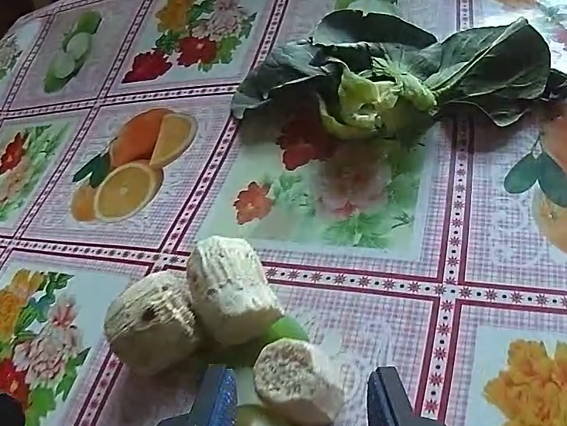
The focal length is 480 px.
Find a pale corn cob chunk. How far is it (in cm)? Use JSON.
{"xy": [237, 304], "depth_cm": 15.8}
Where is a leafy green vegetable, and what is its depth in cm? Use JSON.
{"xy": [473, 70], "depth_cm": 21.0}
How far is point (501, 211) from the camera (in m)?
0.181
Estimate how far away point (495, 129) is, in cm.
20.5
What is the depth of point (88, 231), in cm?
23.9
